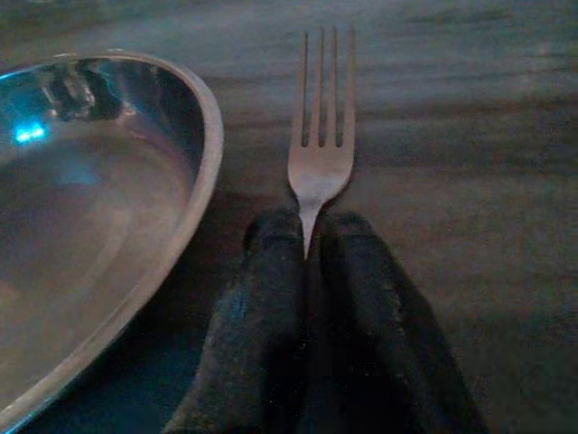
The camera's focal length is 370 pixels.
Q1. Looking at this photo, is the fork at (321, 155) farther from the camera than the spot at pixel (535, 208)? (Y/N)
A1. Y

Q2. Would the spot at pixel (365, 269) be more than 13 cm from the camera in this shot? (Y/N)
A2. N

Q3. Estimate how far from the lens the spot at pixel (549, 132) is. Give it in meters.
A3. 0.115

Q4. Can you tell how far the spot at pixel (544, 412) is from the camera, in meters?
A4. 0.069

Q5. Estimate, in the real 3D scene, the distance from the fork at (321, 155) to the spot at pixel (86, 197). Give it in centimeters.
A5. 8.4

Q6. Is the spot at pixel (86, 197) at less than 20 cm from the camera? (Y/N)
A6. Y

